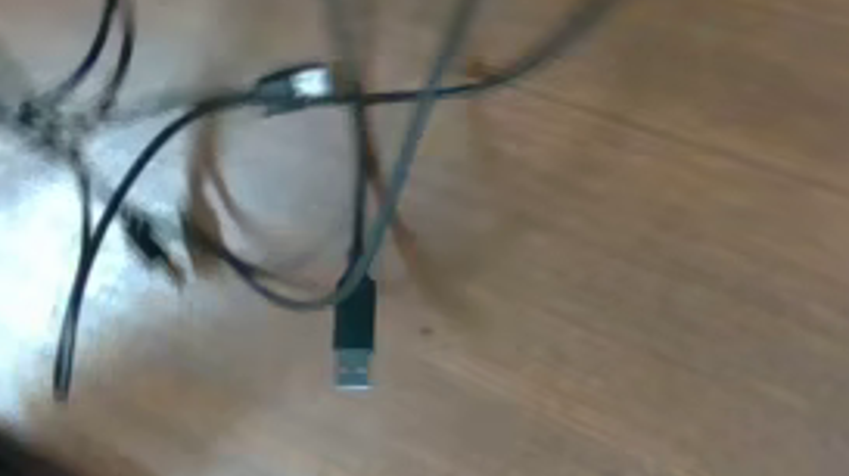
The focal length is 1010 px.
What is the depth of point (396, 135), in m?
0.35
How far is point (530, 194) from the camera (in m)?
0.33
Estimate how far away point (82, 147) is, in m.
0.44
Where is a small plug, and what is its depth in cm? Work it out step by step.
Pixel: (356, 315)
Endpoints: (354, 287), (354, 390)
Size in pixels = 390 − 287 = 103 px
True size ≈ 4.0 cm
Distance = focal length × true size ÷ size in pixels = 1010 × 4.0 ÷ 103 = 39.2 cm
